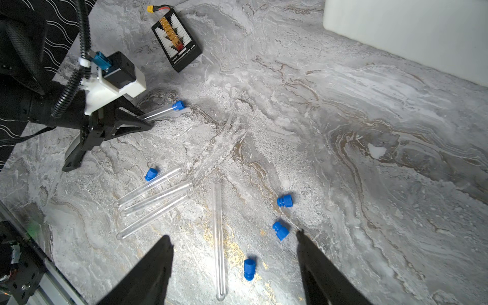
lateral correction for the lone tube seen at 218,243: left
the lone tube seen at 218,243 approach depth from fingertips: 11 cm
